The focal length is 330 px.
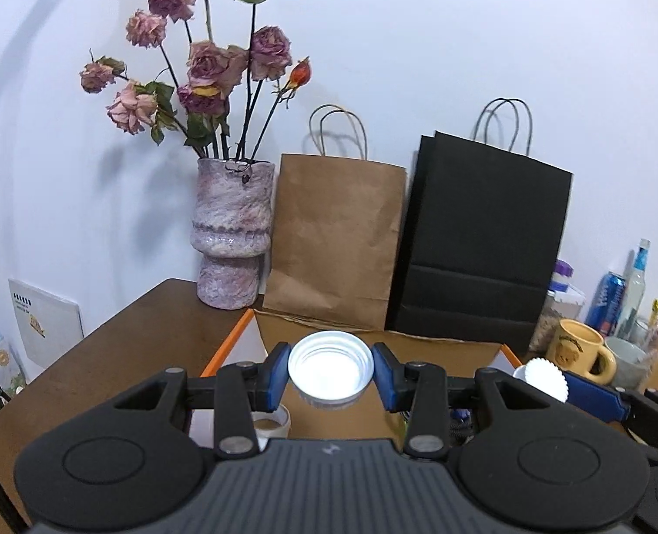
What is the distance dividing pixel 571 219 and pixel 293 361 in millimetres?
658

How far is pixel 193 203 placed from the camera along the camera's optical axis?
58.1 centimetres

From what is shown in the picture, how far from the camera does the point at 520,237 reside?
1.427 ft

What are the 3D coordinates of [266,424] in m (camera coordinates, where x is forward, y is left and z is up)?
(0.275, 0.059, -0.147)

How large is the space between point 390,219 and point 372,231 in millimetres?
35

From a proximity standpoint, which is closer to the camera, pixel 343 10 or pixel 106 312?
pixel 343 10

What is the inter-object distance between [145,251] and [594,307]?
1.009m

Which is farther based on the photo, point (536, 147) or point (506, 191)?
point (536, 147)

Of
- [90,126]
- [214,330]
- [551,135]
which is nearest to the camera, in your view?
[214,330]

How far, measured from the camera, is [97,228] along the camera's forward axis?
0.615 m

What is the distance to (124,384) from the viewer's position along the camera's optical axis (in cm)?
29.4

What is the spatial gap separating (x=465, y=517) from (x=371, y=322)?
0.490 m

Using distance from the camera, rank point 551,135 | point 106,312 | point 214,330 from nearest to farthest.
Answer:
point 214,330 < point 551,135 < point 106,312

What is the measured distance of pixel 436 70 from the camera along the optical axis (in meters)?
0.471

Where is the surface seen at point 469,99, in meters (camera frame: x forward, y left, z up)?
(0.481, -0.248, 0.297)

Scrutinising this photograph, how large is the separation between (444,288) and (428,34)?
447 mm

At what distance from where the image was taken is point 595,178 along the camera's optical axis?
19.29 inches

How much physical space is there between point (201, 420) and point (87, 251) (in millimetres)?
667

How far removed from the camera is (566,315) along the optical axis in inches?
18.51

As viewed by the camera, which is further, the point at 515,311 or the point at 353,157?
the point at 353,157

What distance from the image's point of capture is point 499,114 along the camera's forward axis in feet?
1.585

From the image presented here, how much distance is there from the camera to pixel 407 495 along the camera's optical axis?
0.145 feet

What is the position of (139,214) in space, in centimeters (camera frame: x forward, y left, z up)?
(59.7, 39.8, 11.1)
